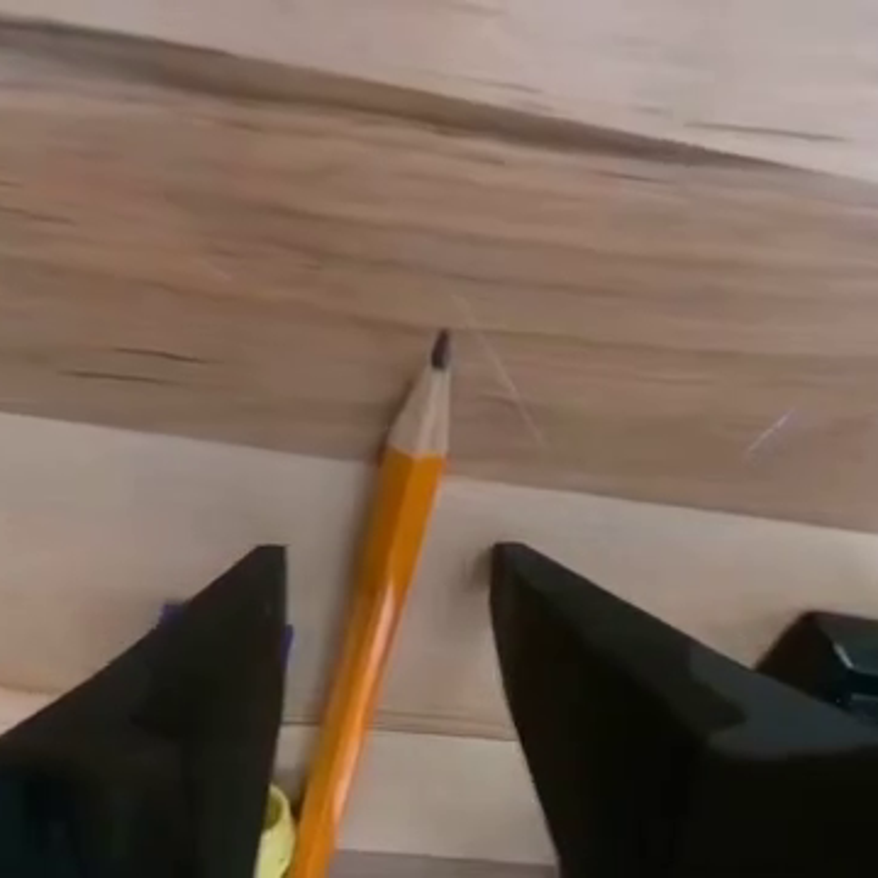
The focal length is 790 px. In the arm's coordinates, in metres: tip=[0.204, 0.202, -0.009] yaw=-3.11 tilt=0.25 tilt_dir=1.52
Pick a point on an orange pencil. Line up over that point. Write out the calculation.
Orange pencil: pixel (420, 430)
Going straight down, the gripper lands at: (400, 566)
Error right in the picture ≈ 0.002 m
Error up in the picture ≈ 0.021 m
Picture right, in the arm's axes = (cos(yaw), sin(yaw)) = (cos(-3.11), sin(-3.11)) = (-1.000, -0.032)
Picture up, in the arm's axes = (-sin(yaw), cos(yaw)) = (0.032, -1.000)
Move = error right × picture right + error up × picture up = 0.002 × (-1.000, -0.032) + 0.021 × (0.032, -1.000) = (-0.001, -0.021) m
Goal = tip + move = (0.204, 0.202) + (-0.001, -0.021) = (0.203, 0.181) m
Distance to move = √((-0.001)² + (-0.021)²) = 0.021 m
Lined up already (within 0.02 m)? 0.021 ≥ 0.02, so no
